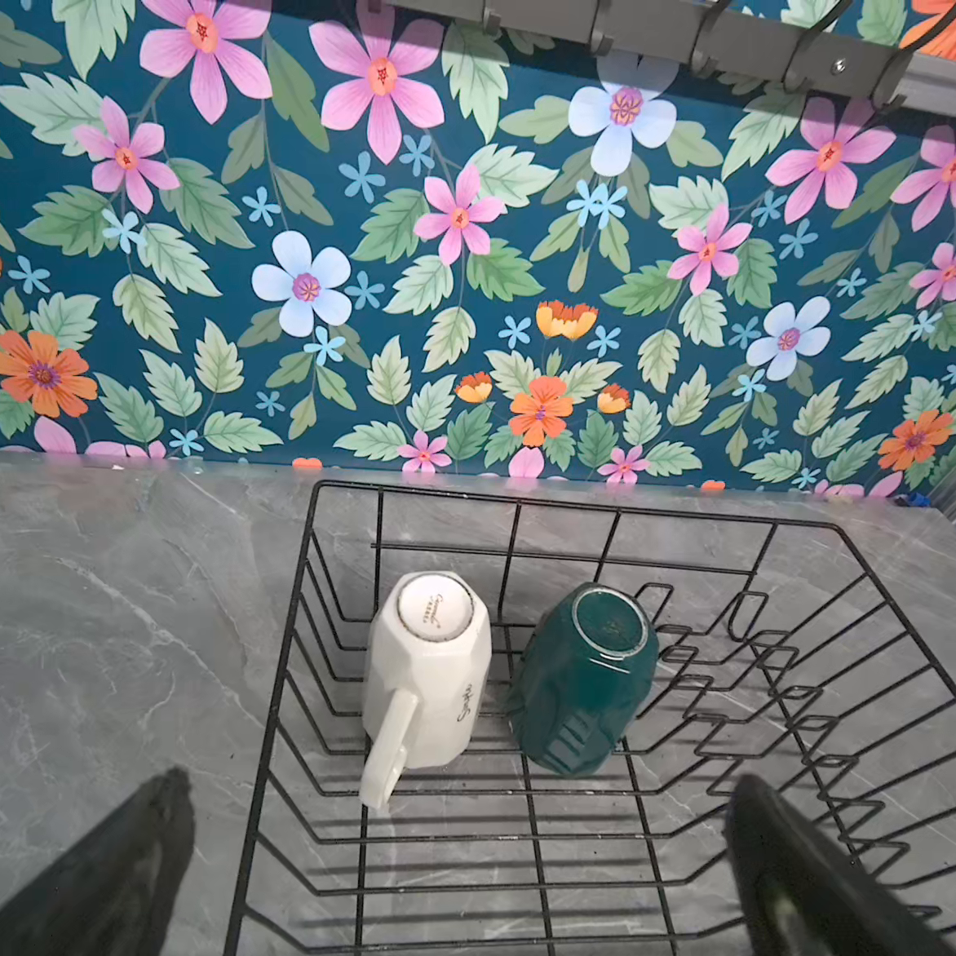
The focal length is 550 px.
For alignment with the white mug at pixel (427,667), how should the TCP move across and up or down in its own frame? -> left by 1.5 centimetres, down by 12.8 centimetres
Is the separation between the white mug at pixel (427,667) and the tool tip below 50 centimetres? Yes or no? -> yes
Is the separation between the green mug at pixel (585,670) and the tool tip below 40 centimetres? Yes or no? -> yes
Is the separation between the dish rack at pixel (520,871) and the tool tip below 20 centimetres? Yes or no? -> no
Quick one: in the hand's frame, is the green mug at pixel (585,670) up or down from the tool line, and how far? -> down by 13.7 centimetres
